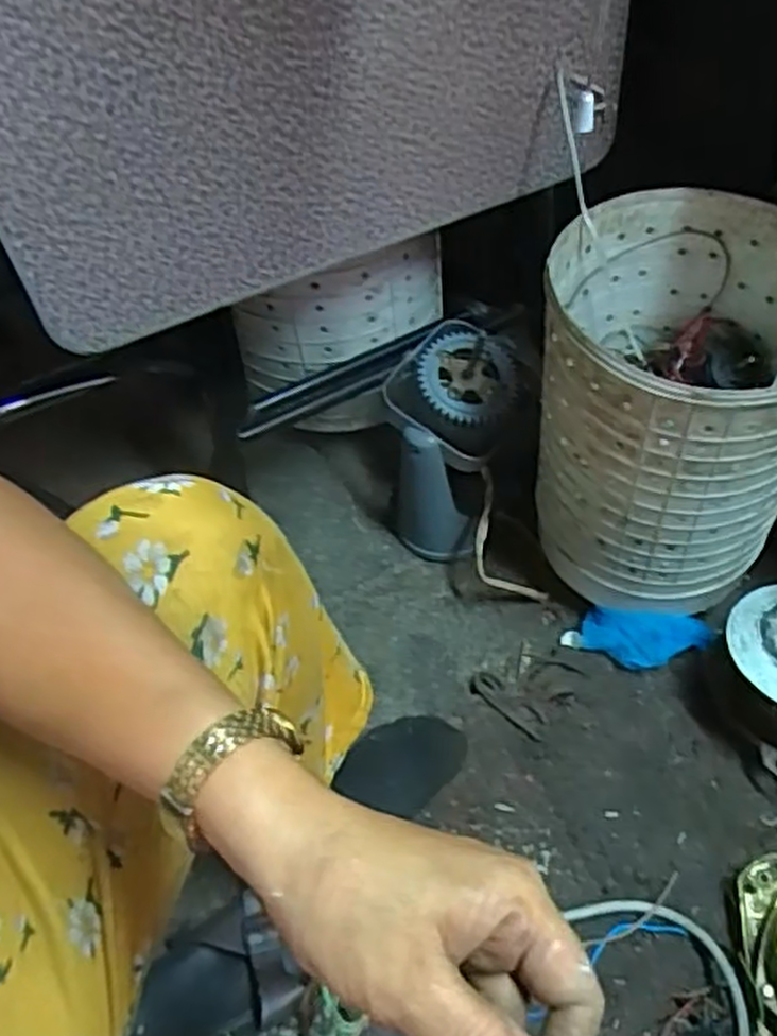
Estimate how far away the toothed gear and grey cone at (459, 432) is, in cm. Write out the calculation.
Endpoints: (478, 326), (403, 544)
Real size ≈ 26.1 cm
Apparent size = √((478 − 403)² + (544 − 326)²) = 231 px
Focal length ≈ 840 px
Distance from the camera = focal length × real size / apparent size = 840 × 26.1 / 231 = 94.9 cm
